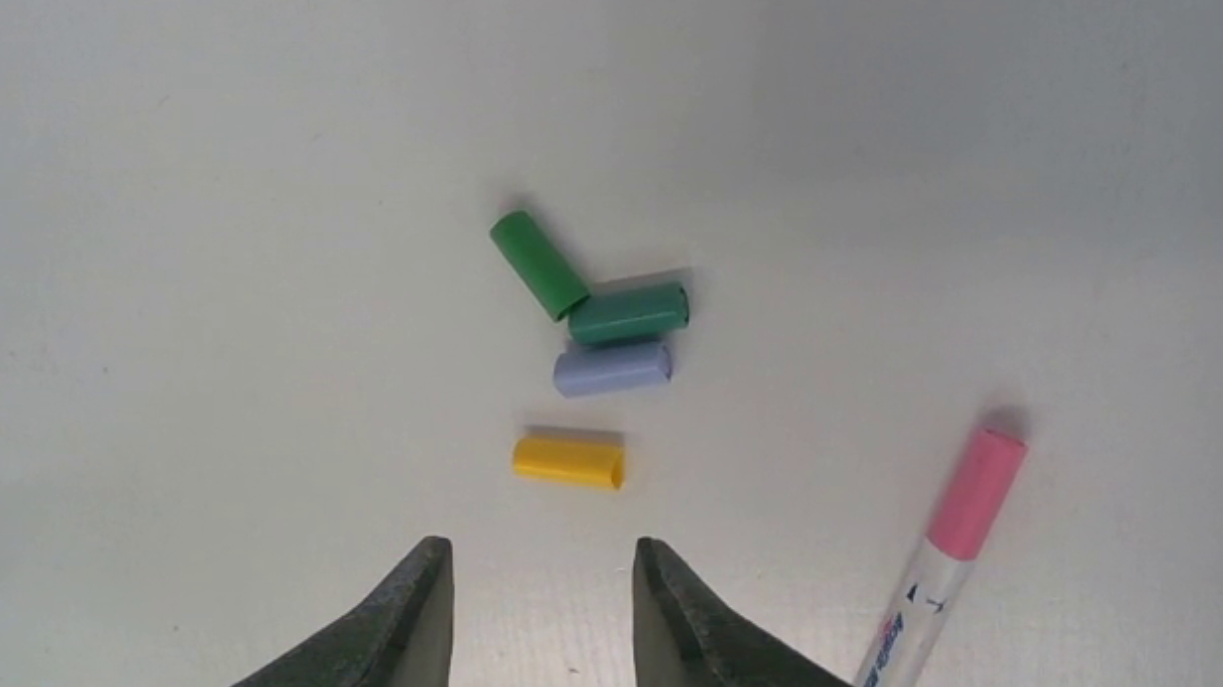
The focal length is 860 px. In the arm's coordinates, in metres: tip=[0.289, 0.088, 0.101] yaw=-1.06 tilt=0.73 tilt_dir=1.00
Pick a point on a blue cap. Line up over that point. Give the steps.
Blue cap: at (624, 366)
Spot straight below the gripper: (678, 434)
Error right in the picture ~ -0.013 m
Error up in the picture ~ 0.019 m
Picture right, in the arm's axes = (cos(yaw), sin(yaw)) = (cos(-1.06), sin(-1.06)) = (0.489, -0.872)
Picture up, in the arm's axes = (-sin(yaw), cos(yaw)) = (0.872, 0.489)
Move = error right * picture right + error up * picture up = -0.013 * (0.489, -0.872) + 0.019 * (0.872, 0.489) = (0.010, 0.021) m
Target = tip + move = (0.289, 0.088) + (0.010, 0.021) = (0.299, 0.109) m
Length of the move = sqrt(0.010**2 + 0.021**2) = 0.023 m
Lined up before the move (within 0.02 m)? 0.023 >= 0.02, so no
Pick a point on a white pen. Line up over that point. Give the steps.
White pen: at (987, 469)
Spot straight below the gripper: (678, 434)
Error right in the picture ~ 0.076 m
Error up in the picture ~ 0.000 m
Picture right, in the arm's axes = (cos(yaw), sin(yaw)) = (cos(-1.06), sin(-1.06)) = (0.489, -0.872)
Picture up, in the arm's axes = (-sin(yaw), cos(yaw)) = (0.872, 0.489)
Move = error right * picture right + error up * picture up = 0.076 * (0.489, -0.872) + 0.000 * (0.872, 0.489) = (0.037, -0.066) m
Target = tip + move = (0.289, 0.088) + (0.037, -0.066) = (0.326, 0.022) m
Length of the move = sqrt(0.037**2 + (-0.066)**2) = 0.076 m
Lined up before the move (within 0.02 m)? 0.076 >= 0.02, so no
